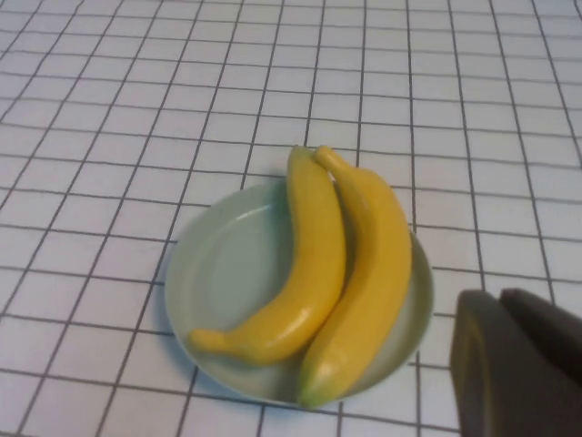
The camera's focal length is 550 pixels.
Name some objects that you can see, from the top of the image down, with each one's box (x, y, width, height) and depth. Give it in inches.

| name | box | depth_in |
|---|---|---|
| yellow banana | [189, 147, 157, 218] | 13.3 |
| yellow banana | [298, 147, 114, 261] | 13.0 |
| light green plate | [166, 181, 267, 225] | 15.8 |

